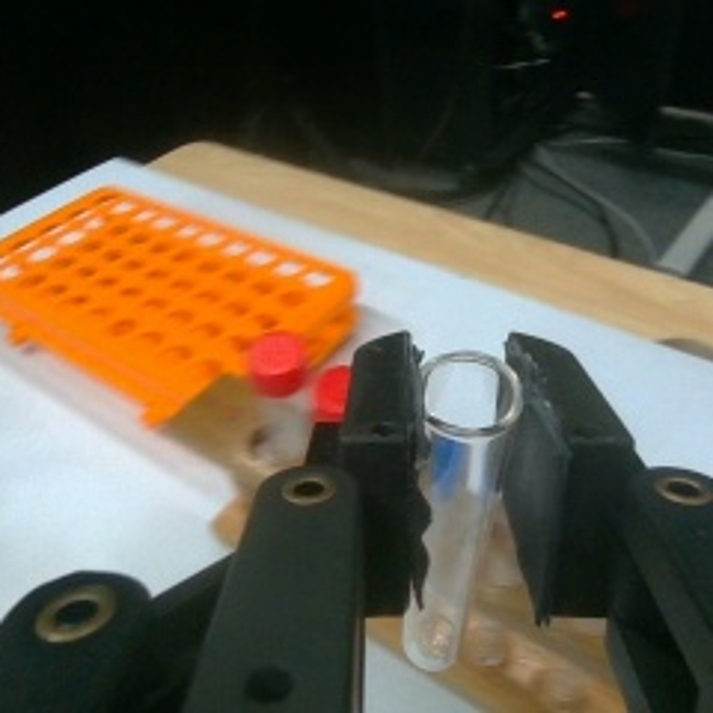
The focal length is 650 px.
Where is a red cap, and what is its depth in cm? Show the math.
Location: (277, 349)
Opposite edges: (277, 334), (277, 396)
Span in pixels = 396 − 334 = 62 px
True span ≈ 2.0 cm
Depth = focal length × true span / span in pixels = 650 × 2.0 / 62 = 21.0 cm
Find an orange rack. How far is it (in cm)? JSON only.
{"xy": [135, 286], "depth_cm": 38.4}
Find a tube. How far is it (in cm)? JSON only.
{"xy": [470, 393], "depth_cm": 8.2}
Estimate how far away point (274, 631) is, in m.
0.048
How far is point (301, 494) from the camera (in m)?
0.067
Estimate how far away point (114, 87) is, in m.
1.327
